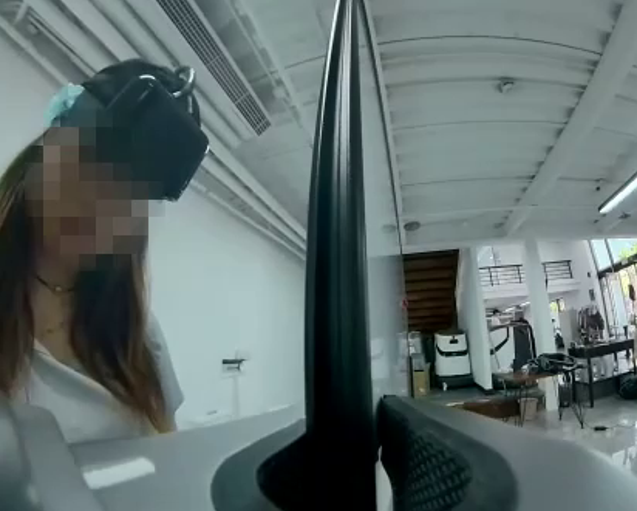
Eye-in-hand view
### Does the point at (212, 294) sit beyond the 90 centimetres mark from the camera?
Yes

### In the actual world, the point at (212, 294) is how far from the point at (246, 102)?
145 centimetres

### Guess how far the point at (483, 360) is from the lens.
243 centimetres

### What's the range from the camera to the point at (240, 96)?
133 centimetres

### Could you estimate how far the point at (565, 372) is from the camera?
116 centimetres

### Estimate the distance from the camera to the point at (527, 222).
249 centimetres

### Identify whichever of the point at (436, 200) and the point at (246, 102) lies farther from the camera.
The point at (436, 200)

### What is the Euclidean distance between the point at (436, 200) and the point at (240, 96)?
211 centimetres

